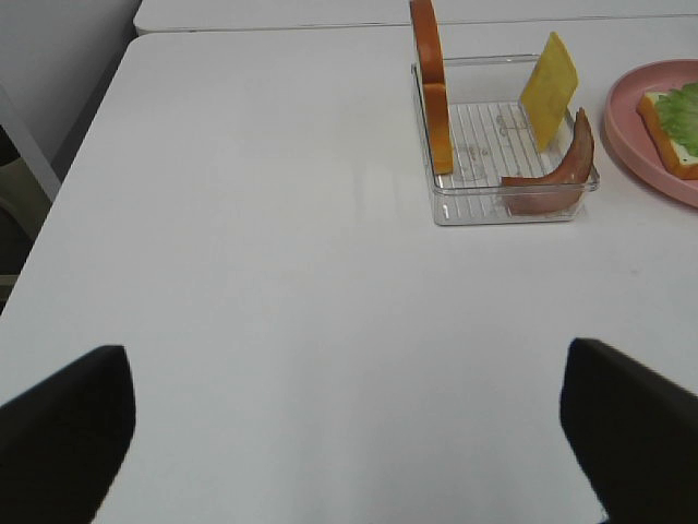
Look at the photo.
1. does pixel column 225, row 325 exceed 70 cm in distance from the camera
no
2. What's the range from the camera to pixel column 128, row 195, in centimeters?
50.8 cm
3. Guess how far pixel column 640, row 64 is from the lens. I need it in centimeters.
62.1 cm
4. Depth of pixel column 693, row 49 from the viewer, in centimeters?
63.7 cm
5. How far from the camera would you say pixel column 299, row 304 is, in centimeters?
42.4 cm
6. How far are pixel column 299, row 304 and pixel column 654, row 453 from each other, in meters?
0.346 m
